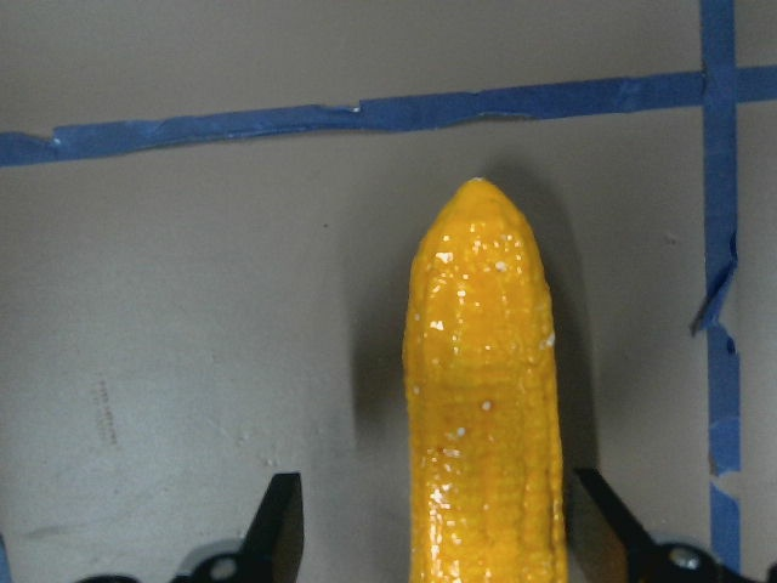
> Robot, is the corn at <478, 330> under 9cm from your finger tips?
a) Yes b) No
a)
